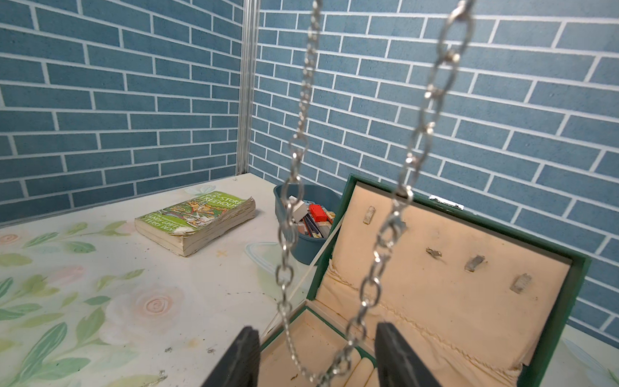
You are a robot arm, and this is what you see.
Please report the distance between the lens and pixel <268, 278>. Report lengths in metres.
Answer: 0.428 m
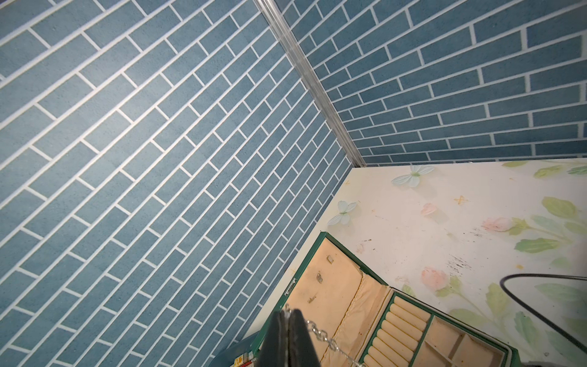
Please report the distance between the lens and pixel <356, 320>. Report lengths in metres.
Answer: 0.386 m
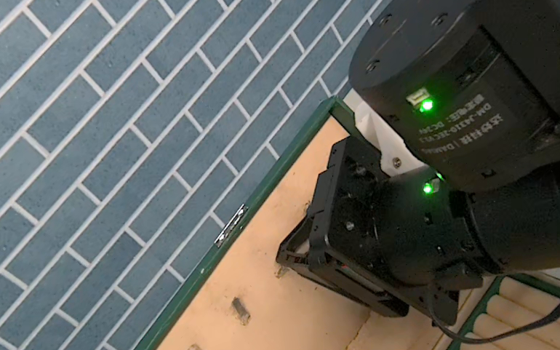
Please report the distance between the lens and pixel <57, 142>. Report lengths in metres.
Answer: 0.526 m
